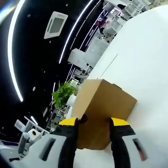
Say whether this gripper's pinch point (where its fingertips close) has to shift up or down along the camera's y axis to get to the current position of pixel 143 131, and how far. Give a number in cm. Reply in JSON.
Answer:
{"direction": "down", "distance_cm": 2.8}

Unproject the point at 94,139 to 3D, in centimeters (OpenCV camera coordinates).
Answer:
(1.9, 11.0, 11.6)

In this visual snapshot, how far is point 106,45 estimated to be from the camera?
3.151 ft

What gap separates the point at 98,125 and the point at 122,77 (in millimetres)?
201

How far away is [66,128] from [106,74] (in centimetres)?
39.9

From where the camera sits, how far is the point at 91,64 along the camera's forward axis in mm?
1253

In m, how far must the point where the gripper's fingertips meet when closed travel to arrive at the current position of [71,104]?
0.53

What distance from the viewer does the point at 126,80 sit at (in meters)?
0.21

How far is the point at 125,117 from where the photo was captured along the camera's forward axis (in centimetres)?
13.0

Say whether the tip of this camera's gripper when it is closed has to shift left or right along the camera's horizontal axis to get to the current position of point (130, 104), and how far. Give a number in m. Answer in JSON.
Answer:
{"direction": "right", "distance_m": 0.076}

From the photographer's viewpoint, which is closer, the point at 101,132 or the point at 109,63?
the point at 101,132

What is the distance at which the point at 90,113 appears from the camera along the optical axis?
109 millimetres

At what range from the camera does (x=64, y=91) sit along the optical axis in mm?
633

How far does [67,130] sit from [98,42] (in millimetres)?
1175

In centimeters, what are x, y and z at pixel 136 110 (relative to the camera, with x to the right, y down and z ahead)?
(11.1, 5.8, 12.2)

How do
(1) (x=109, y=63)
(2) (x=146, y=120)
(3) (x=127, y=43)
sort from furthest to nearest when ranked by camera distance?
1. (1) (x=109, y=63)
2. (3) (x=127, y=43)
3. (2) (x=146, y=120)

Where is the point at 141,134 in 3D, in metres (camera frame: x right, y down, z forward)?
(0.100, 0.091, 0.077)

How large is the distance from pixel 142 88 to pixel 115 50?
434 mm

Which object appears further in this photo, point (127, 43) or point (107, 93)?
point (127, 43)

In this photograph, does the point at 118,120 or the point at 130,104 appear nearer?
the point at 118,120

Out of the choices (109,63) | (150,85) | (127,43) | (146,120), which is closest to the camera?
(146,120)

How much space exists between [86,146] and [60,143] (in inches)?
3.97

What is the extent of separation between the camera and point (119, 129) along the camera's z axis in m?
0.07

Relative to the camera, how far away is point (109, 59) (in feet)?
1.66

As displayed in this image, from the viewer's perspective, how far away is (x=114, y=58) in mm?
420

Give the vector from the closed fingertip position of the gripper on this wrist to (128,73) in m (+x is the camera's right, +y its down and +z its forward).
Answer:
(0.127, -0.095, 0.089)

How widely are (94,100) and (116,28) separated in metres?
2.57
